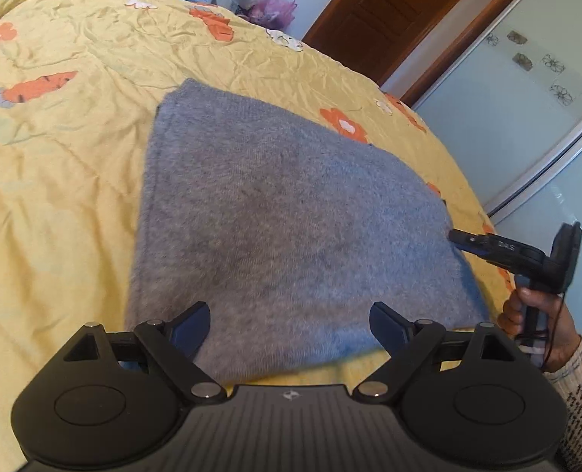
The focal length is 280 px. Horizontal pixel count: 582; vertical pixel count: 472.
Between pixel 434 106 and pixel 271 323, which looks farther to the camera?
pixel 434 106

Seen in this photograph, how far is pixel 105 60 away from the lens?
21.9 centimetres

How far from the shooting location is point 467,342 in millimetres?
80

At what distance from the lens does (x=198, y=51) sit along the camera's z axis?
331mm

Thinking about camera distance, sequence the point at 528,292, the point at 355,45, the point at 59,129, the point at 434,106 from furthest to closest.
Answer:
the point at 355,45
the point at 434,106
the point at 528,292
the point at 59,129

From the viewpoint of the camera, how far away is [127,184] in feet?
0.566

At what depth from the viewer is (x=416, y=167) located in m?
0.508

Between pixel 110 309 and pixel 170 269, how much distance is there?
1.64 inches

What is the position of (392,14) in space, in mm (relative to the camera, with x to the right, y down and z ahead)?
(861, -1876, 1742)

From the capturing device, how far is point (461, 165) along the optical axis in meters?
1.089

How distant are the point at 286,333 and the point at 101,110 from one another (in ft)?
0.760

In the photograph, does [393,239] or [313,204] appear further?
[393,239]

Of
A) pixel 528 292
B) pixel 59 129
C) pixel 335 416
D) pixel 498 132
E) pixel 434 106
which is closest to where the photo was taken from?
pixel 335 416

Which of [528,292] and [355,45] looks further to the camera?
[355,45]

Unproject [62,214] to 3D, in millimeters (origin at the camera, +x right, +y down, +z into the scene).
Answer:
(-140, -14, 133)

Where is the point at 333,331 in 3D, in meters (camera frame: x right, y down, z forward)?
(0.029, 0.066, 0.187)

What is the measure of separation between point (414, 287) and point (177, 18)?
533 mm

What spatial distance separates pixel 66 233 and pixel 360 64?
8.769 ft

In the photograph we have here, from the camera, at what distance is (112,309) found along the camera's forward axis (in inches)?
5.03

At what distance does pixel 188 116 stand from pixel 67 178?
11.2cm

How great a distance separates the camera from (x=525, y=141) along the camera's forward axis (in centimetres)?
80.8

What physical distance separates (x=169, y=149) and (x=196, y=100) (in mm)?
80

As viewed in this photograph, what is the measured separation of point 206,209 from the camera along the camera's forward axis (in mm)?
174
